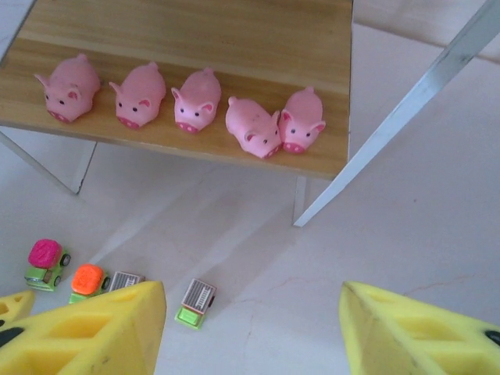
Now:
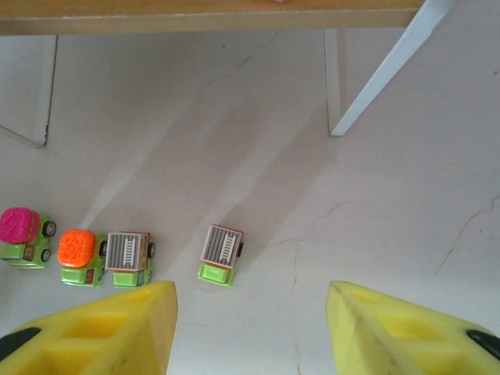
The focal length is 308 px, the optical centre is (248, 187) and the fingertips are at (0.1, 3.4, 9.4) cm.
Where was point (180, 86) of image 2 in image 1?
[189, 169]
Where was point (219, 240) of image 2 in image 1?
[198, 290]
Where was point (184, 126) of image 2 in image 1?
[186, 199]
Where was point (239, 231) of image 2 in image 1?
[214, 286]
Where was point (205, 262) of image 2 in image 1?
[184, 306]
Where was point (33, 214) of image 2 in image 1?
[59, 246]
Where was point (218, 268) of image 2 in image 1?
[193, 312]
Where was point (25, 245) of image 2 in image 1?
[46, 270]
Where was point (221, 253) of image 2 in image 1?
[197, 300]
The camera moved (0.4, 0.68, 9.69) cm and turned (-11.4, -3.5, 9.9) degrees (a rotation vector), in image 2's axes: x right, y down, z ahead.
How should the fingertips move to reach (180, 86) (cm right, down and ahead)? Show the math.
Match in image 1: (189, 169)
Lens distortion: small
Without the rotation = (189, 169) rotated by (11.4, 3.5, -9.9) degrees = (199, 116)
Shift in y = 116 - 86 = 30 px
Pixels from centre = 116 - 187 = -71 px
Depth = (focal length * move down - pixels from centre * move ahead) / shift = (308 * 0.68 - (-71) * 9.69) / 30 = (209.44 - (-687.99)) / 30 = 897.43 / 30 = 29.9 cm
Right of the camera = (x - centre x) * depth / focal length = (180 - 248) * 29.9 / 308 = -6.6 cm
Down from the camera = (y - centre y) * depth / focal length = (86 - 187) * 29.9 / 308 = -9.8 cm
From the fingertips = (right, down, depth) - fingertips = (-6.6, -9.8, 29.9) - (0.1, 3.4, 9.4) = (-6.7, -13.2, 20.5) cm
Between the fingers? no
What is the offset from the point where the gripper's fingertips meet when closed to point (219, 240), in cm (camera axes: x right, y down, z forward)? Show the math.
Match in image 1: (198, 290)
Lens distortion: small
Without the rotation = (198, 290) rotated by (11.4, 3.5, -9.9) degrees = (231, 230)
Shift in x = 231 - 219 = 12 px
Pixels from centre = 231 - 248 = -17 px
Depth = (focal length * move right - pixels from centre * move ahead) / shift = (308 * 0.4 - (-17) * 9.69) / 12 = (123.2 - (-164.73)) / 12 = 287.93 / 12 = 24.0 cm
Right of the camera = (x - centre x) * depth / focal length = (219 - 248) * 24.0 / 308 = -2.3 cm
Down from the camera = (y - centre y) * depth / focal length = (240 - 187) * 24.0 / 308 = 4.1 cm
From the fingertips = (right, down, depth) - fingertips = (-2.3, 4.1, 24.0) - (0.1, 3.4, 9.4) = (-2.4, 0.7, 14.6) cm
Between the fingers? no
